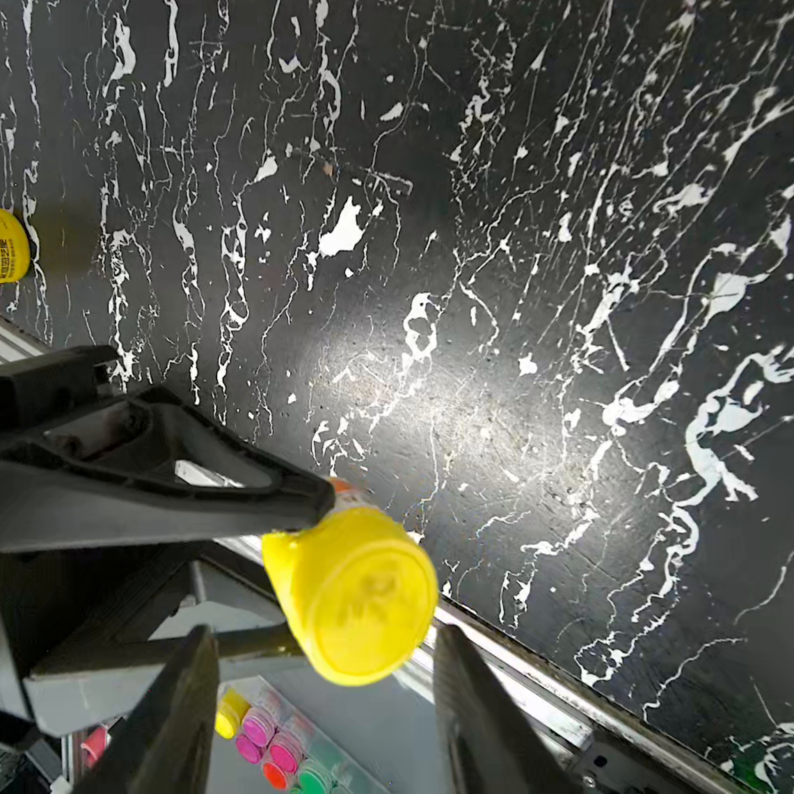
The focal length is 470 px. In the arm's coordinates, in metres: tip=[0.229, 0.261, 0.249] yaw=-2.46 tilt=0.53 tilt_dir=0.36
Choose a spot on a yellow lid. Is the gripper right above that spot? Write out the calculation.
Yellow lid: pixel (349, 572)
Where the gripper would land: (331, 649)
Offset right in the picture ≈ 0.001 m
Offset up in the picture ≈ 0.014 m
Picture right, in the arm's axes = (cos(yaw), sin(yaw)) = (cos(-2.46), sin(-2.46)) = (-0.777, -0.630)
Picture up, in the arm's axes = (-sin(yaw), cos(yaw)) = (0.630, -0.777)
Move = offset right * picture right + offset up * picture up = 0.001 * (-0.777, -0.630) + 0.014 * (0.630, -0.777) = (0.008, -0.012) m
Goal = tip + move = (0.229, 0.261) + (0.008, -0.012) = (0.237, 0.249) m
Distance to move = sqrt(0.008^2 + (-0.012)^2) = 0.014 m
Lined up (within 0.02 m)? 0.014 < 0.02, so yes
